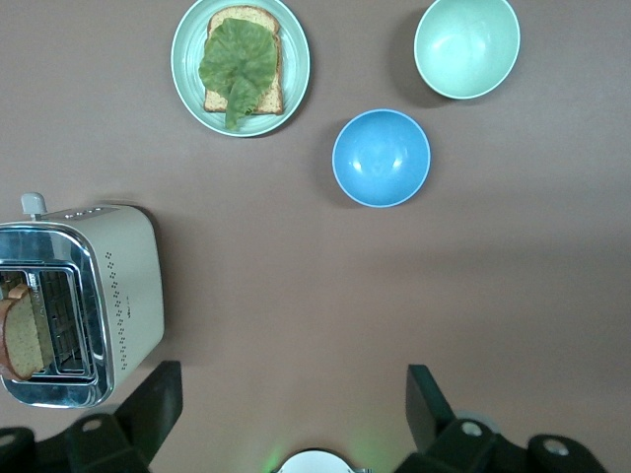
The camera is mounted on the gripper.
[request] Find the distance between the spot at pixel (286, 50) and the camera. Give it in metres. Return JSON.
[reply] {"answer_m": 0.548}
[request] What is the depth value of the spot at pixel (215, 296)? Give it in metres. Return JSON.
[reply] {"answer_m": 0.648}
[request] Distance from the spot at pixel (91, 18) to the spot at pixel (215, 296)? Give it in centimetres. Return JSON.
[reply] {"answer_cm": 46.0}
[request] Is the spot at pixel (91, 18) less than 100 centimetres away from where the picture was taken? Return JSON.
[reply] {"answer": true}
